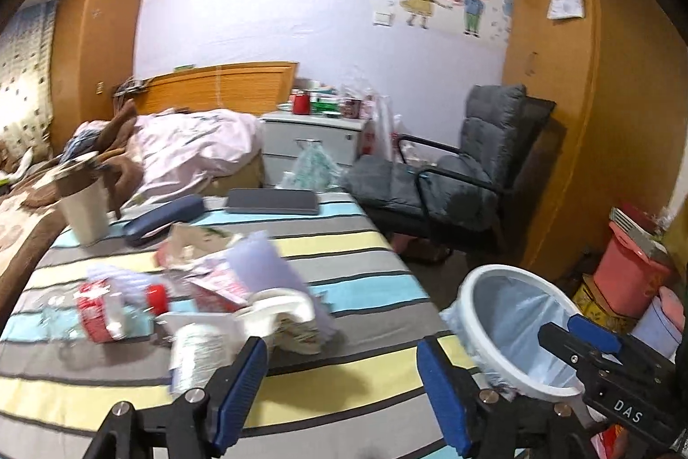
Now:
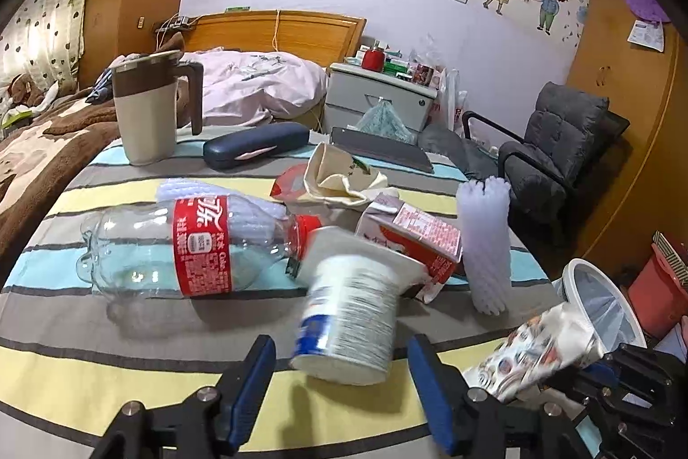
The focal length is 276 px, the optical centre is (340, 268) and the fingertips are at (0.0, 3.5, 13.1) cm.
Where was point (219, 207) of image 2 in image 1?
[100, 289]
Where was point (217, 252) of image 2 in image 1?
[100, 317]
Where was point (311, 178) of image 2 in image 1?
[173, 252]
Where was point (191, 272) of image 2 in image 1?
[91, 329]
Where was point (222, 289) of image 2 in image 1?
[111, 338]
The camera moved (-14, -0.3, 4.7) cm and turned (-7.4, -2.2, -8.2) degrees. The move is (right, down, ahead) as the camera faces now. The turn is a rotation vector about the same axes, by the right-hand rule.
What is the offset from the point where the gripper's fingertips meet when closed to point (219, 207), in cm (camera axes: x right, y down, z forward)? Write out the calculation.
Match in image 1: (100, 289)
Lens distortion: too large to triangulate
Estimated depth: about 13.7 cm
Right of the camera: about -6.6 cm
Down from the camera: about -3.3 cm
Offset = (right, down, depth) - fingertips = (-6.6, -3.3, 13.7) - (0.0, 3.5, 13.1) = (-6.6, -6.8, 0.6) cm
Between the fingers? no
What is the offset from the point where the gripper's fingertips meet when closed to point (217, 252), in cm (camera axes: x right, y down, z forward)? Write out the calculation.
Match in image 1: (100, 317)
Lens distortion: too large to triangulate
Estimated depth: about 13.1 cm
Right of the camera: about -6.3 cm
Down from the camera: about -0.8 cm
Offset = (right, down, depth) - fingertips = (-6.3, -0.8, 13.1) - (0.0, 3.5, 13.1) = (-6.3, -4.3, 0.0) cm
Between the fingers? no
